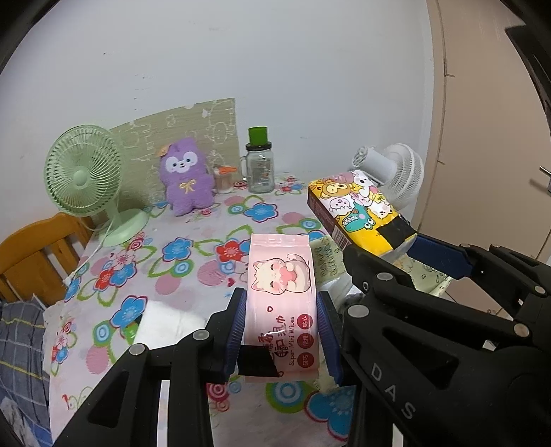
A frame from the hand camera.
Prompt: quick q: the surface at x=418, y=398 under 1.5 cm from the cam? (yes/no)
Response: no

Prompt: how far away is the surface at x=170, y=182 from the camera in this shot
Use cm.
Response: The camera is 54.0 cm from the surface at x=170, y=182.

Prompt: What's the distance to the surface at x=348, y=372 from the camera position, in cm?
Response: Looks like 5.8 cm.

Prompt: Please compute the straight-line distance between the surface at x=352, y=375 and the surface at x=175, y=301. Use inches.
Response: Best guess: 13.2 in.

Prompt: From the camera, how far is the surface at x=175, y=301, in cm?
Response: Approximately 31.9 cm.

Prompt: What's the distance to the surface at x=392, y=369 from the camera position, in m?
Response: 0.040 m.

